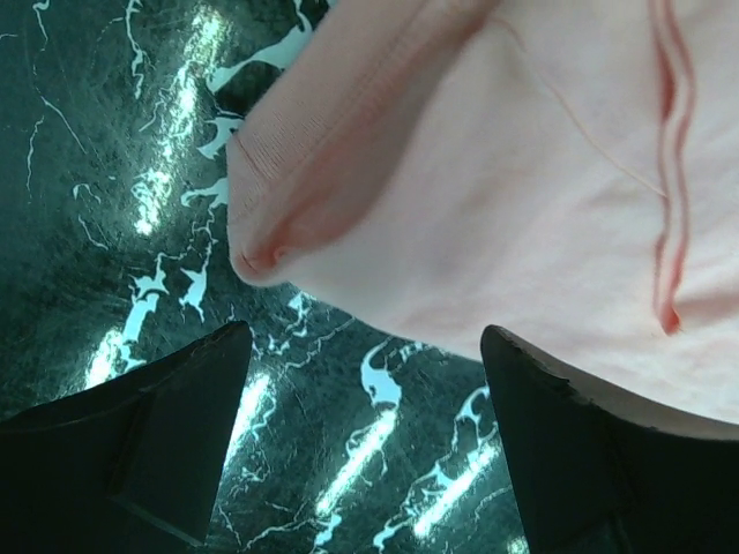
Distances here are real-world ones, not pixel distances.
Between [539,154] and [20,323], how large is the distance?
192 millimetres

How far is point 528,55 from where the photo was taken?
134 millimetres

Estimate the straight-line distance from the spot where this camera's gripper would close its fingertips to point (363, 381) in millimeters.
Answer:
49

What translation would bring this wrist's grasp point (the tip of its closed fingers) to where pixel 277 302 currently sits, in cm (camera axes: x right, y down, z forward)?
(-3.3, -1.1, 1.9)

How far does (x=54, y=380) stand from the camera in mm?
175

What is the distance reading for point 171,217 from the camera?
0.484 ft

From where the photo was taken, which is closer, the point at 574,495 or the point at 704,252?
the point at 574,495

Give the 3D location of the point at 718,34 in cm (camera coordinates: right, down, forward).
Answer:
(10.3, -7.3, 13.2)

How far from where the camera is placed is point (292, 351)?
0.592 feet

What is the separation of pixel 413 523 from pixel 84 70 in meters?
0.253

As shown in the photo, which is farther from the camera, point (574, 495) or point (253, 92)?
point (253, 92)

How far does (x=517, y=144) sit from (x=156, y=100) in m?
0.112

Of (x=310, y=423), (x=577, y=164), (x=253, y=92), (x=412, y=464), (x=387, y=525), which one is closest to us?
(x=253, y=92)

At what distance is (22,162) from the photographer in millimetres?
134

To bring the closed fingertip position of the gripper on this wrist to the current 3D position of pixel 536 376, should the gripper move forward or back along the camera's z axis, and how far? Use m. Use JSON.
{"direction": "back", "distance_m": 0.044}

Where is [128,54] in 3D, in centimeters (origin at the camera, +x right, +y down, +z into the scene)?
(-6.7, -6.3, 12.3)

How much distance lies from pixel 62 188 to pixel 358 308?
0.338 ft

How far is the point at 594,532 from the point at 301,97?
0.128 m

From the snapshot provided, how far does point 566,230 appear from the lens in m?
0.164

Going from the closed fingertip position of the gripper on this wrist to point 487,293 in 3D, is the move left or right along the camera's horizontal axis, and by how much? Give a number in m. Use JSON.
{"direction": "right", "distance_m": 0.047}

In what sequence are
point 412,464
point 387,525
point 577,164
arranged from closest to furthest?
point 577,164 → point 412,464 → point 387,525

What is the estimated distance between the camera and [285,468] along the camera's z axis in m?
0.215

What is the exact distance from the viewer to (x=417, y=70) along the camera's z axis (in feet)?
0.436

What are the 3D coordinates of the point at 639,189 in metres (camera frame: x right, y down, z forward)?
(0.095, -0.032, 0.158)

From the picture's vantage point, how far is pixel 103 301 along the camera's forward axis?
16.0 centimetres

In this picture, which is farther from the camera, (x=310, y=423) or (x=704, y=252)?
(x=310, y=423)

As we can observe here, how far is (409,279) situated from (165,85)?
9.9 centimetres
